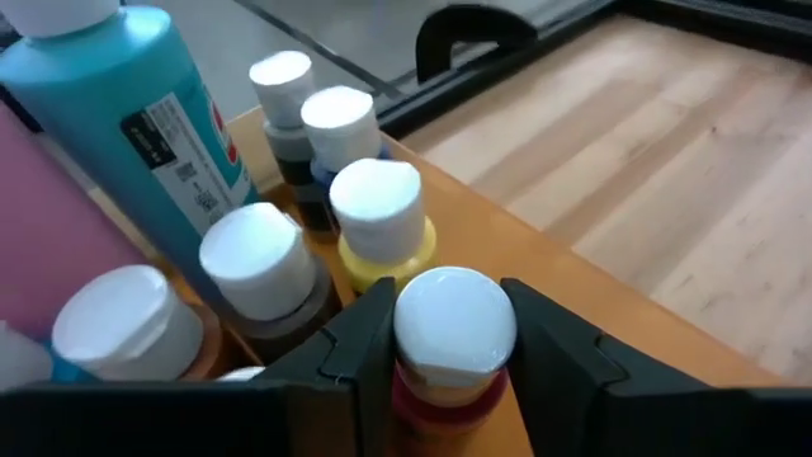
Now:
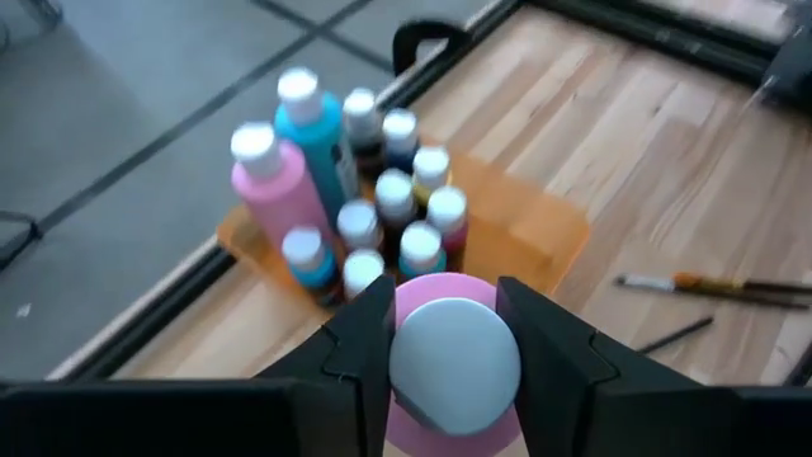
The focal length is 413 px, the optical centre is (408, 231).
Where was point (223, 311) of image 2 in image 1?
out of view
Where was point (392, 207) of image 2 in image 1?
[246, 289]
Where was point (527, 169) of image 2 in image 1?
[620, 245]
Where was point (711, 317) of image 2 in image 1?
out of view
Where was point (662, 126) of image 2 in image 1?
out of view
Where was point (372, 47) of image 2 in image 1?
hidden
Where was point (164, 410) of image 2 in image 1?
on the gripper
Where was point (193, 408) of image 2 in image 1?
on the gripper
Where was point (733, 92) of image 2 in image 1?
out of view
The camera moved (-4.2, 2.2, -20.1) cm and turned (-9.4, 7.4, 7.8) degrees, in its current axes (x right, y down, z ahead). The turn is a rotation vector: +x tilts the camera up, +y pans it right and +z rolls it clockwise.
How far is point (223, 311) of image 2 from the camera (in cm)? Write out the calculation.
Same point in image 1: out of view, so can't triangulate
Estimated depth: about 37.0 cm
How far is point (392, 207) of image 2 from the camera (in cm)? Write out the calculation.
Same point in image 1: (246, 289)
Lens distortion: small
Corrected for the turn = (246, 289) rotated by (9.4, -7.4, -7.8) degrees = (189, 249)
Disparity in x = 189 - 392 = -203 px
Pixels from centre = 189 - 408 = -219 px
Depth = (focal length * move right - pixels from centre * move ahead) / disparity = (413 * (-4.2) - (-219) * (-20.1)) / (-203) = (-1734.6 - 4401.9) / (-203) = -6136.5 / (-203) = 30.2 cm
